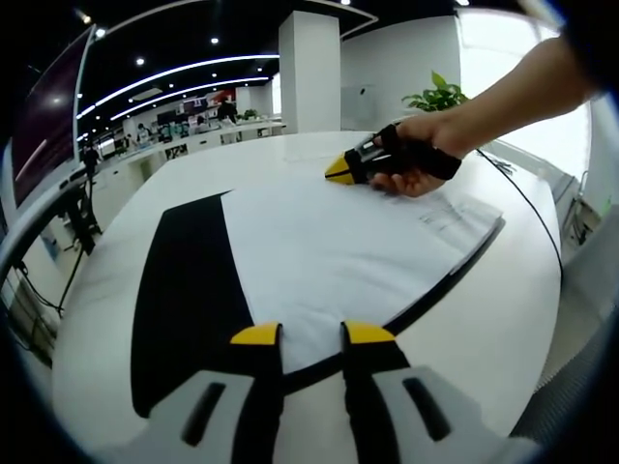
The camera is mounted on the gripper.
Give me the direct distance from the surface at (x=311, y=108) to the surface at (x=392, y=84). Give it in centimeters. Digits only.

130.7

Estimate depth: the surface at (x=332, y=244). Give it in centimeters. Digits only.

19.0

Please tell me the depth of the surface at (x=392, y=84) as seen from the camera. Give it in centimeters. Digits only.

228.1

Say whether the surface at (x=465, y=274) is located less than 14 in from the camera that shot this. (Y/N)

Y

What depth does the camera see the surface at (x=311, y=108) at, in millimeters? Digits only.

2507

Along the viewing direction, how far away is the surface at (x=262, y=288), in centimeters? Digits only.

15.0

